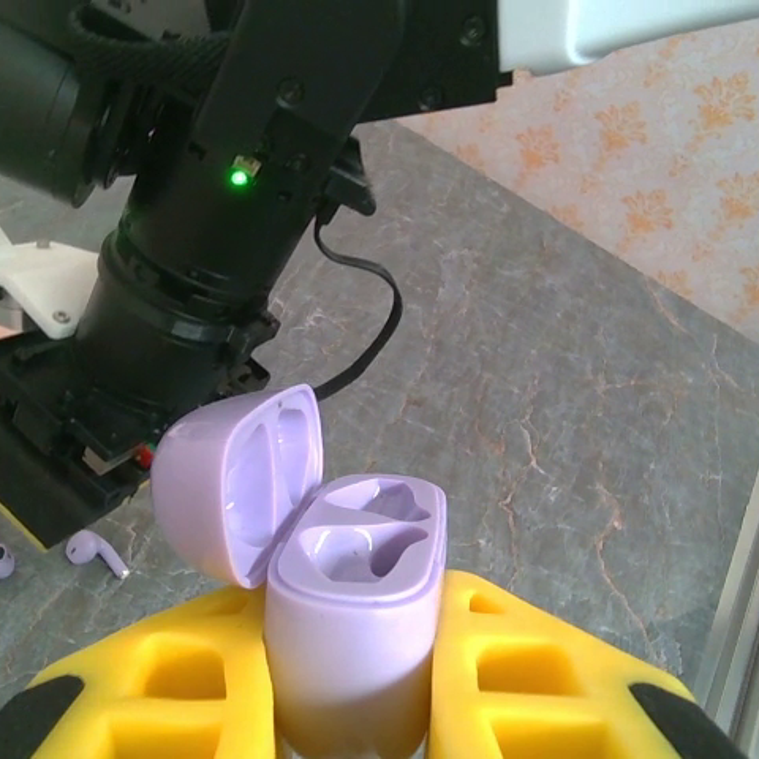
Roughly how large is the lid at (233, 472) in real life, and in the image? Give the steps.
Actual span ~ 2.4 cm
Endpoints: (184, 560), (280, 391)
Span in the image = sqrt((280 - 184)**2 + (560 - 391)**2) = 194 px
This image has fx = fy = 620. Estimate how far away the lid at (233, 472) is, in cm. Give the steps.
Depth = focal length * actual span / span in the image = 620 * 2.4 / 194 = 7.7 cm
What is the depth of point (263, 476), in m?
0.079
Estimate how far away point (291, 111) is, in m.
0.145
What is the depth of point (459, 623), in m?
0.070
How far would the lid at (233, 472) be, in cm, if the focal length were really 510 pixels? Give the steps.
Depth = focal length * actual span / span in the image = 510 * 2.4 / 194 = 6.3 cm
